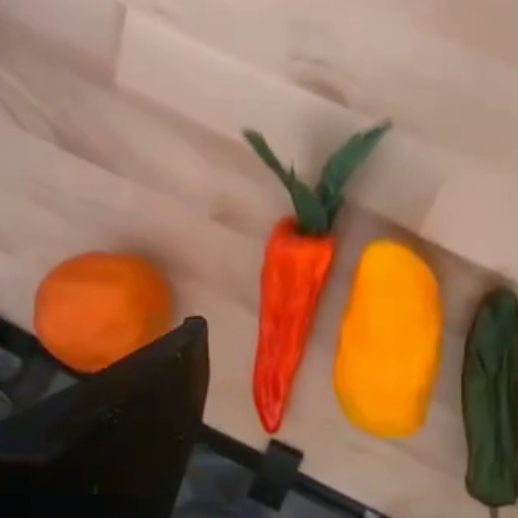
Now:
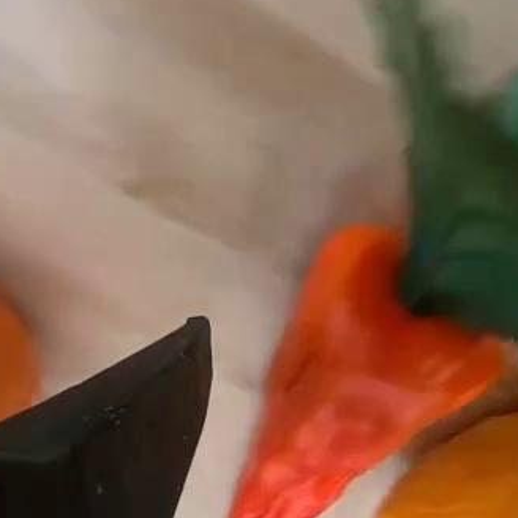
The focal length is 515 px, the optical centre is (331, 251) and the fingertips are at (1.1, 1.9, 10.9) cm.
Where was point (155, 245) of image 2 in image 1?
[221, 241]
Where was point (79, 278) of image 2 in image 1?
[190, 261]
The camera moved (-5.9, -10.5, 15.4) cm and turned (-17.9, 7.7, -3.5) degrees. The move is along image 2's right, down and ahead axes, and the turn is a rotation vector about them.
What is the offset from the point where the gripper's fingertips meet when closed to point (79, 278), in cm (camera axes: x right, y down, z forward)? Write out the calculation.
Match in image 1: (190, 261)
Lens distortion: small
Without the rotation = (190, 261) rotated by (17.9, -7.7, 3.5) degrees = (108, 80)
Shift in y = 80 - 278 = -198 px
Pixels from centre = 80 - 251 = -171 px
Depth = (focal length * move down - pixels from centre * move ahead) / shift = (515 * (-10.5) - (-171) * 15.4) / (-198) = (-5407.5 - (-2633.4)) / (-198) = -2774.1 / (-198) = 14.0 cm
Right of the camera = (x - centre x) * depth / focal length = (79 - 331) * 14.0 / 515 = -6.9 cm
Down from the camera = (y - centre y) * depth / focal length = (278 - 251) * 14.0 / 515 = 0.7 cm
Offset = (right, down, depth) - fingertips = (-6.9, 0.7, 14.0) - (1.1, 1.9, 10.9) = (-8.0, -1.2, 3.1) cm
Between the fingers? no
